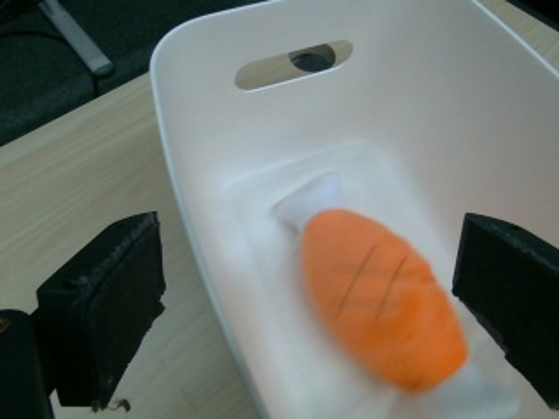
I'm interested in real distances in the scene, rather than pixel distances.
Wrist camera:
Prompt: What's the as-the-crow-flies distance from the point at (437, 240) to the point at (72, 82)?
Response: 131.3 centimeters

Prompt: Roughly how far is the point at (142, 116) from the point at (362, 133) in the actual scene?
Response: 20.2 centimeters

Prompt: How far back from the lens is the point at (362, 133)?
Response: 33.1 centimeters

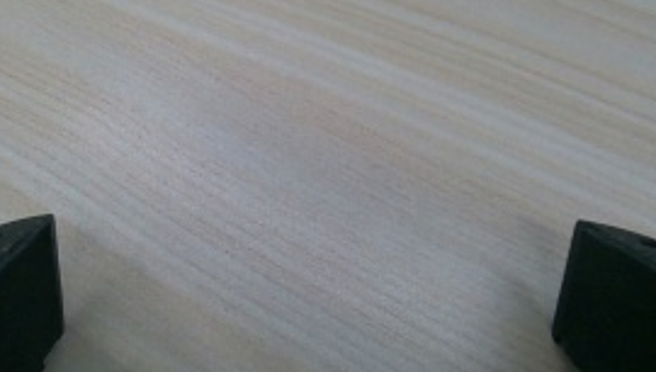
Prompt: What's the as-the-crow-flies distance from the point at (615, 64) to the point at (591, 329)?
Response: 8.0 centimeters

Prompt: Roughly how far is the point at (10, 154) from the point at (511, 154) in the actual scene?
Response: 11.1 centimeters

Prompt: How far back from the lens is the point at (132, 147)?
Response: 11.3 centimeters

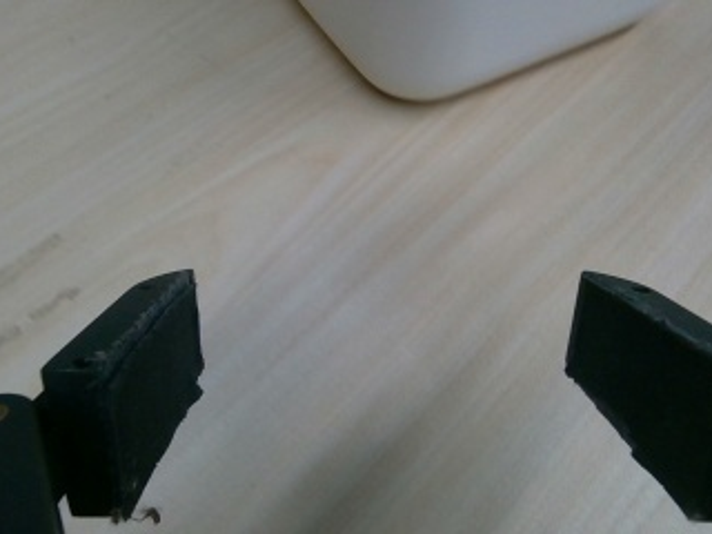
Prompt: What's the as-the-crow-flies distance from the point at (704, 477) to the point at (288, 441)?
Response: 11.1 centimeters

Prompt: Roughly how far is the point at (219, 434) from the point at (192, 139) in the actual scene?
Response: 12.8 centimeters

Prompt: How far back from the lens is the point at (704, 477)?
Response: 6.8 centimeters

